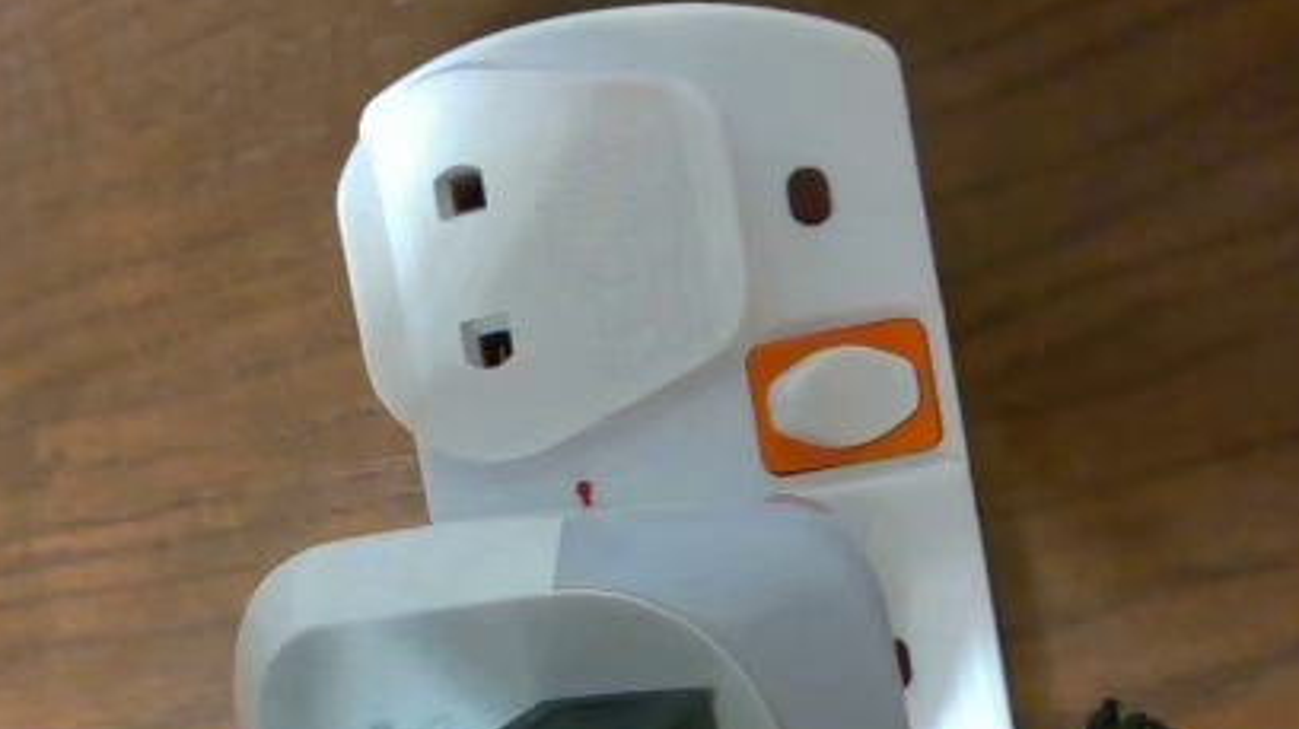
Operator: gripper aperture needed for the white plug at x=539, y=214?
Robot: To fit around the white plug at x=539, y=214, the fingers should spread 1.8 in.
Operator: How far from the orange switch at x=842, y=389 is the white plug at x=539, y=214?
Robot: distance from the white plug at x=539, y=214 to the orange switch at x=842, y=389 is roughly 1.6 in
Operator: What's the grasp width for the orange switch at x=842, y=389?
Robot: A gripper closing on the orange switch at x=842, y=389 needs an opening of about 0.8 in.
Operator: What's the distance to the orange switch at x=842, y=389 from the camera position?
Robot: The camera is separated from the orange switch at x=842, y=389 by 4.7 in.
